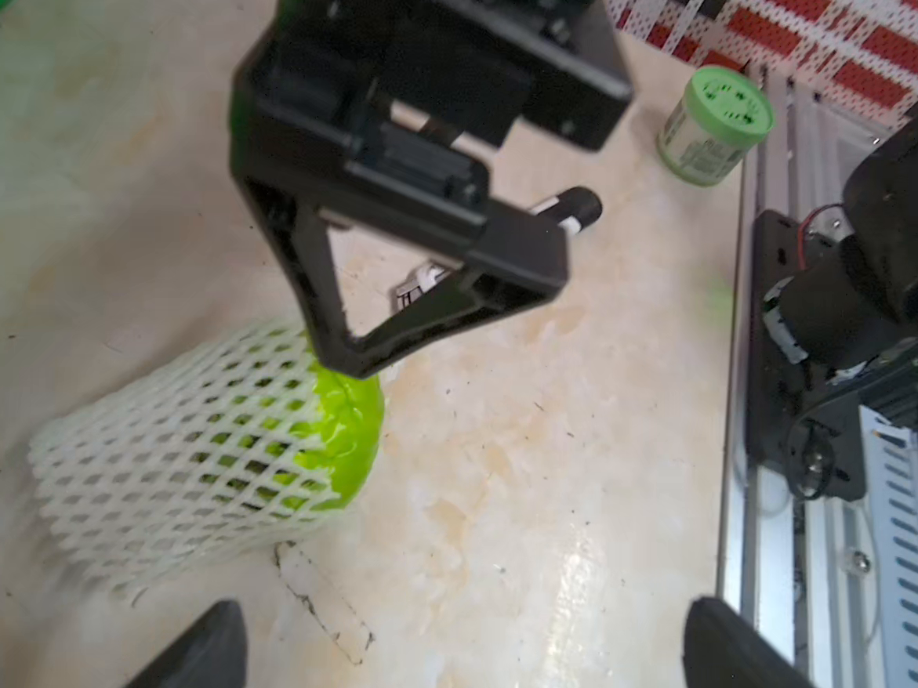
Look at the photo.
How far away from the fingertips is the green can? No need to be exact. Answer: 38 centimetres
